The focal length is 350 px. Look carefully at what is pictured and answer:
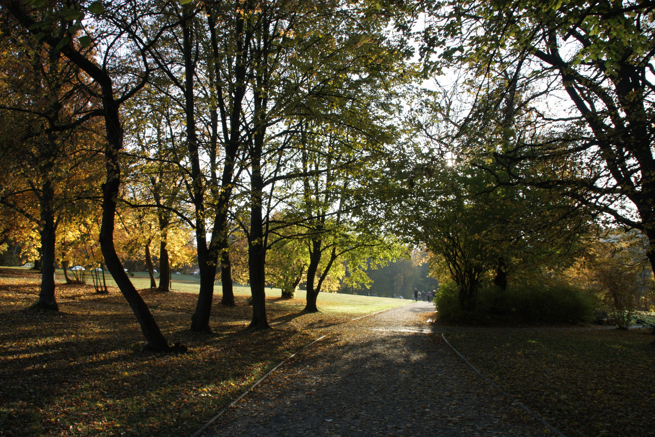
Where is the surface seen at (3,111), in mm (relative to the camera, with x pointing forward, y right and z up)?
(7258, -6707, 2222)

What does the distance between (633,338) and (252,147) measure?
47.7ft

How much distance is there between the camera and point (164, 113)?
34.5ft

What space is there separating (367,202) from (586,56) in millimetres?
6301

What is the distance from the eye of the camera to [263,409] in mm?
5223

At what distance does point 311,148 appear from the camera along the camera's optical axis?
10.7m

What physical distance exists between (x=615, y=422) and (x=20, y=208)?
1755 centimetres

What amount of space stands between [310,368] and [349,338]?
4323 millimetres

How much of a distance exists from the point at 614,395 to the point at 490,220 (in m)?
3.72

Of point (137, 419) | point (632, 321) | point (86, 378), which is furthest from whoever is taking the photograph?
point (632, 321)

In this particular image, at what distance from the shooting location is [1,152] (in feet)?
21.2

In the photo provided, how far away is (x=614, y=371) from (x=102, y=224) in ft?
36.8

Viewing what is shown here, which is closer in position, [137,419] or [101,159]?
[137,419]

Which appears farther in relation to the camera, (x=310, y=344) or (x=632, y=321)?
(x=632, y=321)

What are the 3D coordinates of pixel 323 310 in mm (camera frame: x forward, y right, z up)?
(23234, -281, -6068)

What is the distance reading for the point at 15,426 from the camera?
3.96 metres

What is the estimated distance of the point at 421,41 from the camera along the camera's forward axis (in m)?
5.48

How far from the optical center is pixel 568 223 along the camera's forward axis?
6711 millimetres

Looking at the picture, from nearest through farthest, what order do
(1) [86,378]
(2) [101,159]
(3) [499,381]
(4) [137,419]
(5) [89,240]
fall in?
(4) [137,419]
(1) [86,378]
(3) [499,381]
(2) [101,159]
(5) [89,240]

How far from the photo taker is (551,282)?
1841cm

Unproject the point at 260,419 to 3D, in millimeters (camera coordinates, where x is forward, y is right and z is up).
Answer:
(4848, -931, -2775)

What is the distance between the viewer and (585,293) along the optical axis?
56.2ft

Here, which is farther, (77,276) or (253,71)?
(77,276)
